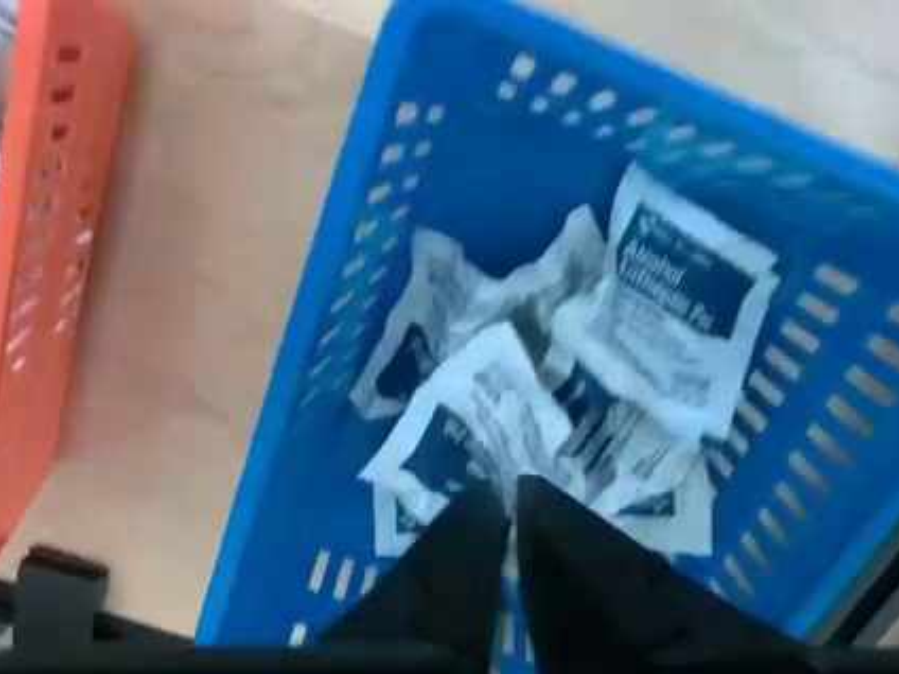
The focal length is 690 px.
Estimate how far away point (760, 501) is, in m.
0.151
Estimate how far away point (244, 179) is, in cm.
16.2
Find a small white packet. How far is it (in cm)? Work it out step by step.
Position in the image: (660, 327)
Edges: (629, 398), (718, 220)
Size in pixels = √((718 − 629)² + (398 − 220)²) = 199 px
Real size ≈ 4.4 cm
Depth = focal length × real size / size in pixels = 690 × 4.4 / 199 = 15.3 cm
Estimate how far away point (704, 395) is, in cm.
15.1
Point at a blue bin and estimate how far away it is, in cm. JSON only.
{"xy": [509, 113], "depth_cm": 14.6}
